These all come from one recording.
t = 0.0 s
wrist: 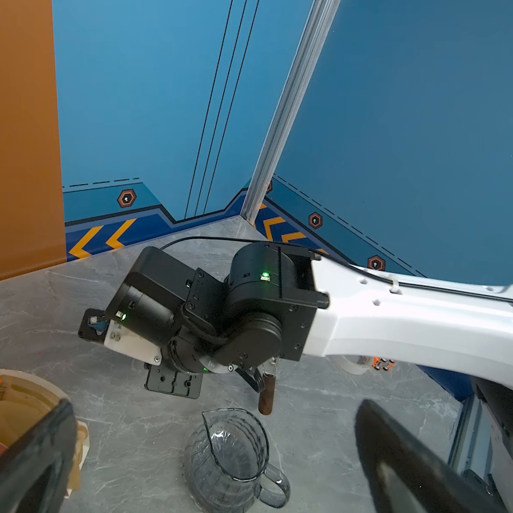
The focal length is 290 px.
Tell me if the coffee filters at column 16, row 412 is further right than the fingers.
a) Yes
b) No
b)
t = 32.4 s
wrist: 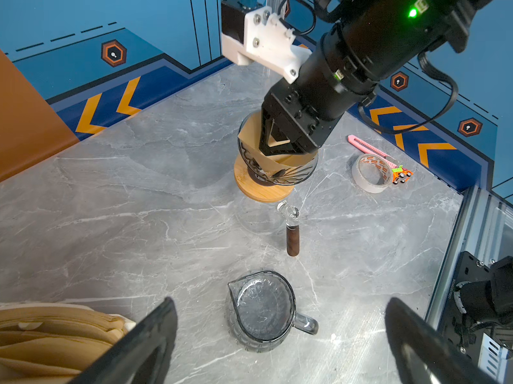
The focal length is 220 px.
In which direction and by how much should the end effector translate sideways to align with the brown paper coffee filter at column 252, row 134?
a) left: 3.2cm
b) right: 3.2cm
a)
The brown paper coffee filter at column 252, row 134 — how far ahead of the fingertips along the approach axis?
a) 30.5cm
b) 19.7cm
b)
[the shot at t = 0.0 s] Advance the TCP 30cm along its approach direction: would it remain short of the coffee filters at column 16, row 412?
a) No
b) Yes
a)
